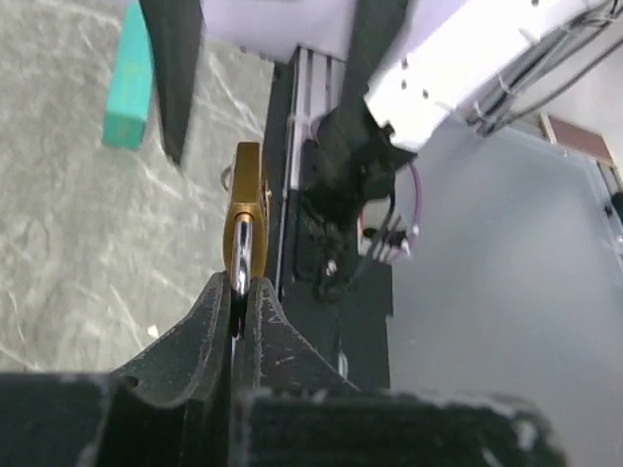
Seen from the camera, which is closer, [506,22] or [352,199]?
[506,22]

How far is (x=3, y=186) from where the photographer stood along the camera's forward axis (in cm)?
45.3

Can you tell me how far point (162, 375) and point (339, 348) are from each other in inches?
17.13

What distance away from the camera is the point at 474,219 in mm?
693

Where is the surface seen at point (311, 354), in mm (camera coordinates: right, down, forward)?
(0, 21, 91)

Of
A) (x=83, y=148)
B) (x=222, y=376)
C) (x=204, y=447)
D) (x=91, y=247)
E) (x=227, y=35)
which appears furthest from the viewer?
(x=227, y=35)

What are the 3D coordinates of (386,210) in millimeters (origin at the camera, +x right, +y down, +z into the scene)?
(88, -28, 632)

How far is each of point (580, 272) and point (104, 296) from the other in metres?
0.61

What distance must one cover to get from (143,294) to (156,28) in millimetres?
337

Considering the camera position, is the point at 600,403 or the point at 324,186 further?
the point at 600,403

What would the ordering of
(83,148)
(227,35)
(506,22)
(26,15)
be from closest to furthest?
1. (506,22)
2. (83,148)
3. (26,15)
4. (227,35)

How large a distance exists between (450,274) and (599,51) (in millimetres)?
428

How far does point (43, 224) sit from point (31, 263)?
0.133ft

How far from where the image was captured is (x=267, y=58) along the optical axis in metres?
0.74

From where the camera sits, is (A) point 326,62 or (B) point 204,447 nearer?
(B) point 204,447

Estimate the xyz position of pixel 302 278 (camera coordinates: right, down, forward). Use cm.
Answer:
(-1.0, 4.5, 52.5)

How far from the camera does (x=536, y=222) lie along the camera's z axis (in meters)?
0.75

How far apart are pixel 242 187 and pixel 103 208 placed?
38.1 cm

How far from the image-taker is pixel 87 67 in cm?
57.2

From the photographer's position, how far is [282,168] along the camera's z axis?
2.012 feet

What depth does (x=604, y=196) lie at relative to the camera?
0.86 metres

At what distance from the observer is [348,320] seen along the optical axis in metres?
0.52

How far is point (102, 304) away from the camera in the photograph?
43.2 centimetres
